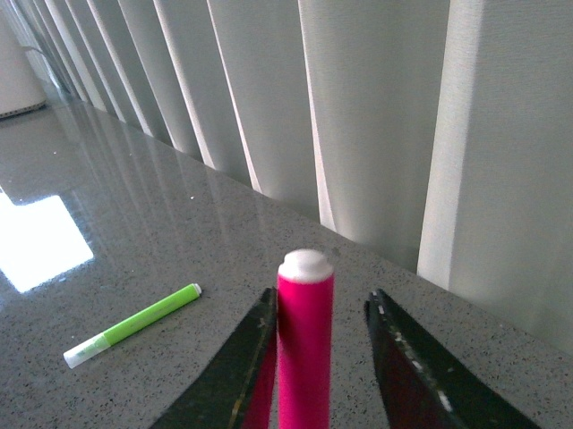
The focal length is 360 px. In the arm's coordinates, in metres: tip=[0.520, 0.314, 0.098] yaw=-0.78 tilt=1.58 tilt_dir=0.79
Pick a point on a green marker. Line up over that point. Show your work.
Green marker: pixel (134, 323)
Spot straight below the gripper: (314, 298)
Offset right in the picture ≈ -0.184 m
Offset up in the picture ≈ 0.174 m (as if seen from straight overhead; perspective puts the point's pixel below the landing spot)
Picture right, in the arm's axes = (cos(yaw), sin(yaw)) = (cos(-0.78), sin(-0.78)) = (0.711, -0.703)
Picture up, in the arm's axes = (-sin(yaw), cos(yaw)) = (0.703, 0.711)
Move = offset right × picture right + offset up × picture up = -0.184 × (0.711, -0.703) + 0.174 × (0.703, 0.711) = (-0.009, 0.253) m
Target = tip + move = (0.520, 0.314) + (-0.009, 0.253) = (0.511, 0.567) m
Distance to move = √((-0.009)² + 0.253²) = 0.253 m
Lined up to begin with (within 0.02 m)? 0.253 ≥ 0.02, so no
